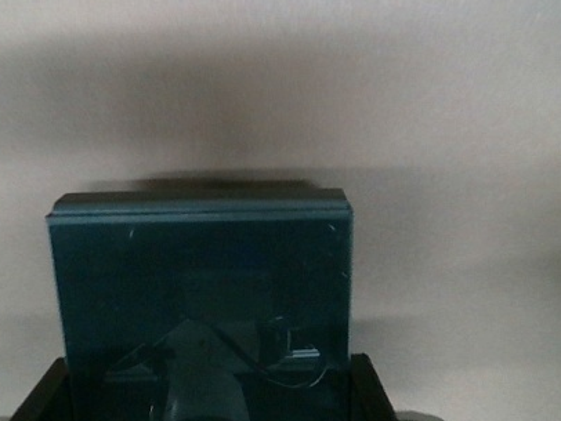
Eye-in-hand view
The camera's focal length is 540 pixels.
1. distance from camera to pixel [17, 51]? Give it in m.
0.130
2. Which is more close to camera, pixel [554, 380] or pixel [108, 233]?
pixel [108, 233]
3. Hey, which is nearer the camera, pixel [22, 185] or the black phone at [199, 301]?
black phone at [199, 301]
4. Compare pixel [296, 377] with pixel [373, 239]: which one is closer to the camera?
pixel [296, 377]
5. Find the distance between pixel [194, 349] and the camera. Give it in m.
0.125
